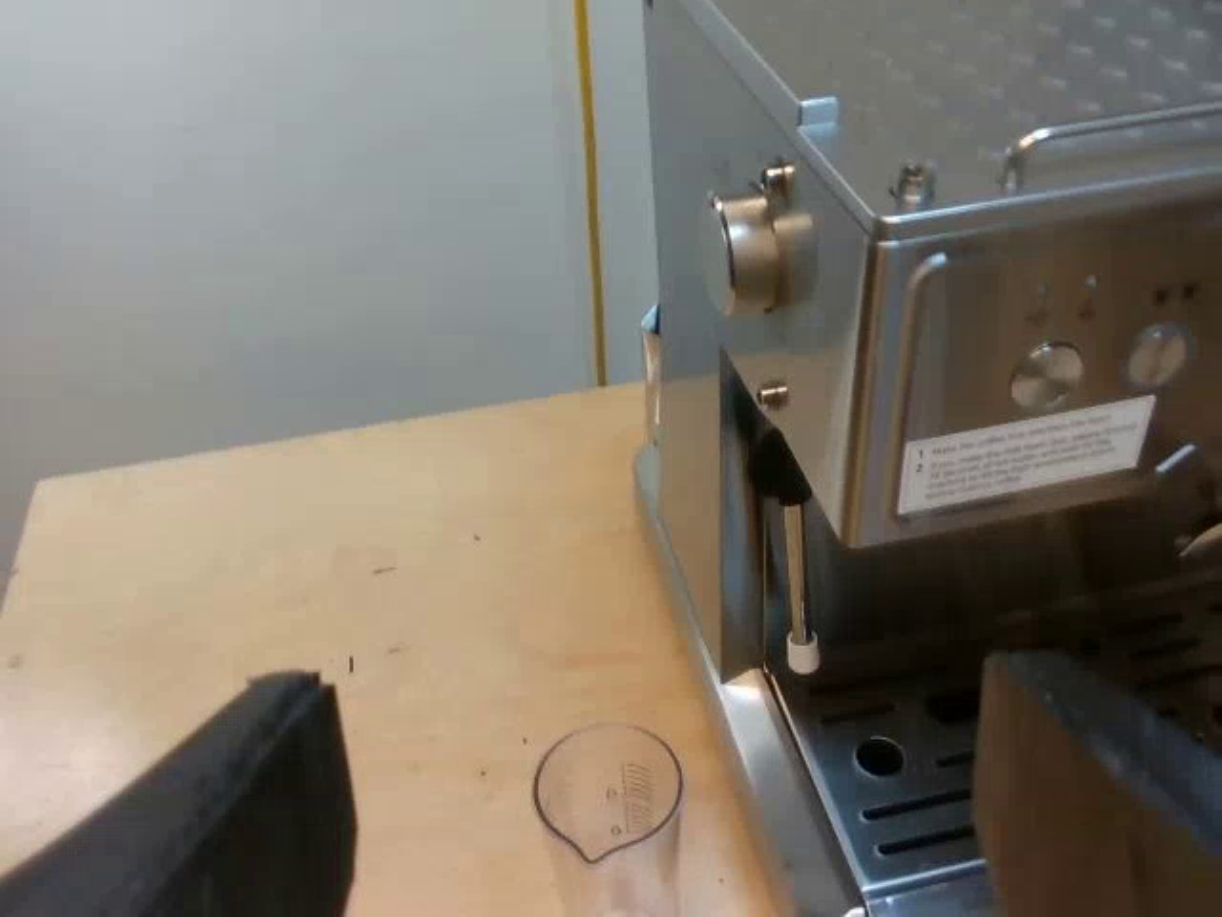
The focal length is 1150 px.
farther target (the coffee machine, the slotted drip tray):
the slotted drip tray
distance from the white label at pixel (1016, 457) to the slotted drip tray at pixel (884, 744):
20.3 cm
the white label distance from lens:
30.5 cm
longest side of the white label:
6.7 cm
